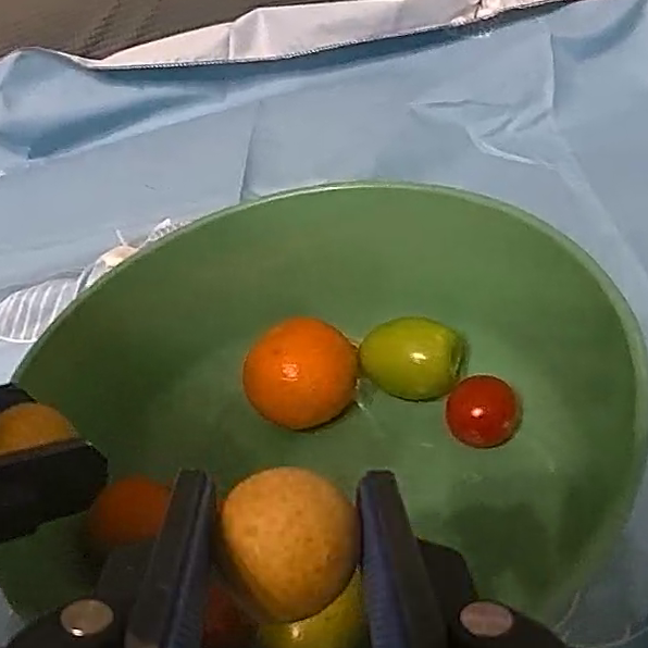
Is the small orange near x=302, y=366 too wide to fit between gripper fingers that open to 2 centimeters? yep
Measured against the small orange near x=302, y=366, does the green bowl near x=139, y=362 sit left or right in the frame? left
